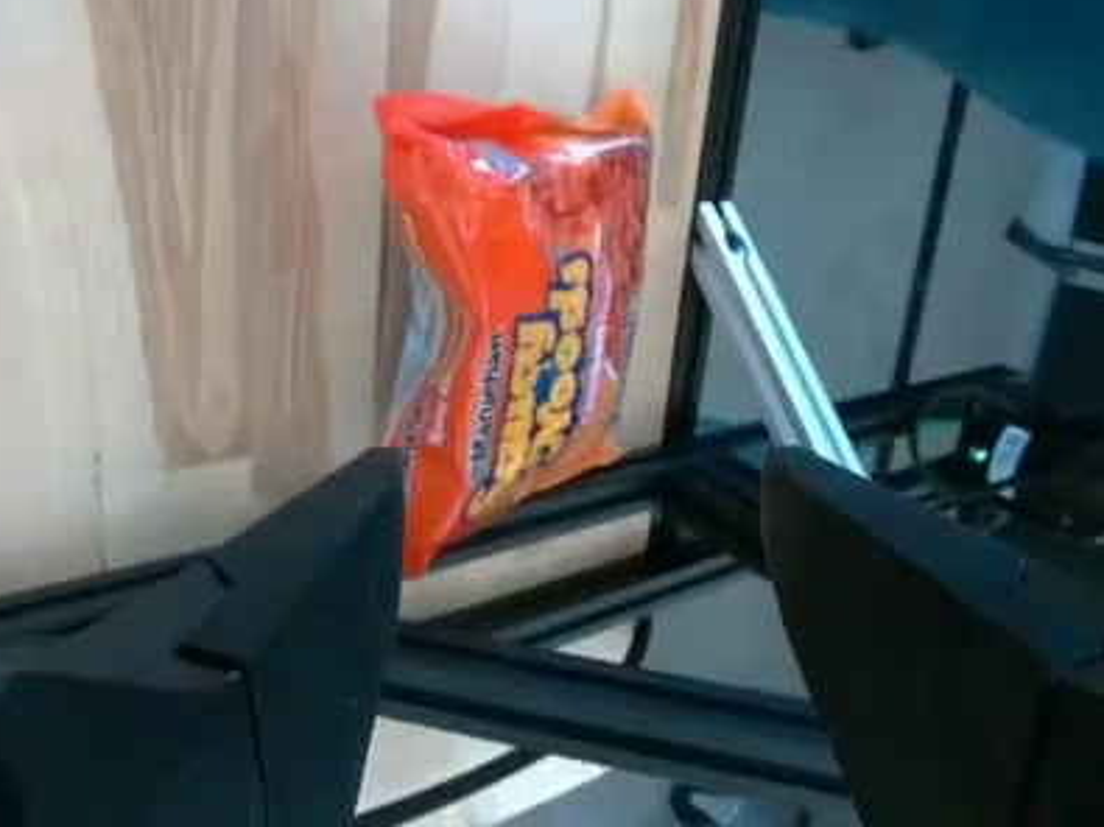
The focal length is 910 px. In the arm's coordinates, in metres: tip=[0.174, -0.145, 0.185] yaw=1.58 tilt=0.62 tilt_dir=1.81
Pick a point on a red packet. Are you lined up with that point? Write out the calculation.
Red packet: at (518, 325)
Going straight down, the gripper lands at: (169, 284)
Gap right in the picture ≈ 0.079 m
Gap up in the picture ≈ -0.011 m
Picture right, in the arm's axes = (cos(yaw), sin(yaw)) = (cos(1.58), sin(1.58)) = (-0.009, 1.000)
Picture up, in the arm's axes = (-sin(yaw), cos(yaw)) = (-1.000, -0.009)
Move = gap right × picture right + gap up × picture up = 0.079 × (-0.009, 1.000) + (-0.011) × (-1.000, -0.009) = (0.010, 0.079) m
Target = tip + move = (0.174, -0.145) + (0.010, 0.079) = (0.184, -0.066) m
Distance to move = √(0.010² + 0.079²) = 0.080 m
Lined up (within 0.02 m)? 0.080 ≥ 0.02, so no
